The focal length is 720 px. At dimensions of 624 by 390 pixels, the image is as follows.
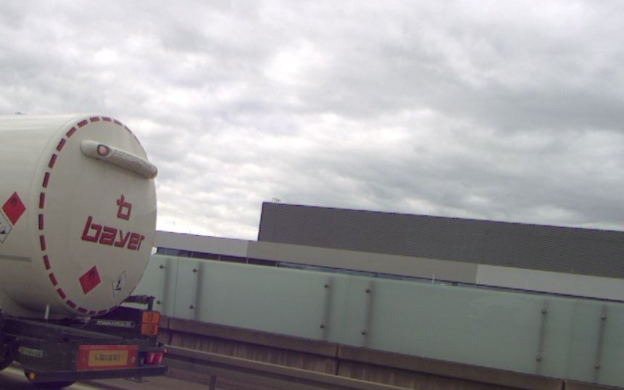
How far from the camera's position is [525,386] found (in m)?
9.76

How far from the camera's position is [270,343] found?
36.4 ft

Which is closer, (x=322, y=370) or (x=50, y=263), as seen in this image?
(x=50, y=263)

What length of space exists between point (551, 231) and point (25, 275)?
218 ft

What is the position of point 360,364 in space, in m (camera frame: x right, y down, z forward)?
(0.71, 2.40, 10.66)

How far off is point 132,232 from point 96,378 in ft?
5.07

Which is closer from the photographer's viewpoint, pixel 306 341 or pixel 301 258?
pixel 306 341

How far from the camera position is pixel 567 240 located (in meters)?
68.9

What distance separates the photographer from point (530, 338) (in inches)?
392

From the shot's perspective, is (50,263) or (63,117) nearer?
(50,263)

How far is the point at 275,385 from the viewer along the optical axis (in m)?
9.67

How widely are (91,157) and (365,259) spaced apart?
192 ft

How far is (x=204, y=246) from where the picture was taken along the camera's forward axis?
6852 centimetres

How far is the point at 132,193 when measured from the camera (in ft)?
24.4

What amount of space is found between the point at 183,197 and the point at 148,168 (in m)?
0.97

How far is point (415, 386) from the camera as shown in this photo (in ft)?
34.0

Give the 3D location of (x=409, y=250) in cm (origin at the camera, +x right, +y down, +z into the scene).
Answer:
(921, 528, 7206)

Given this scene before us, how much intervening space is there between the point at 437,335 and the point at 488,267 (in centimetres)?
5351

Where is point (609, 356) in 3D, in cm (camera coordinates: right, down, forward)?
(367, 199, 968)

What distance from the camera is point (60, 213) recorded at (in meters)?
6.93

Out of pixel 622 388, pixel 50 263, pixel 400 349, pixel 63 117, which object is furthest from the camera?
pixel 400 349

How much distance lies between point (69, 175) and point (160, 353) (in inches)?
88.2

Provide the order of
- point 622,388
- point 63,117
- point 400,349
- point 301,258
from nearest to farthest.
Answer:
point 63,117
point 622,388
point 400,349
point 301,258
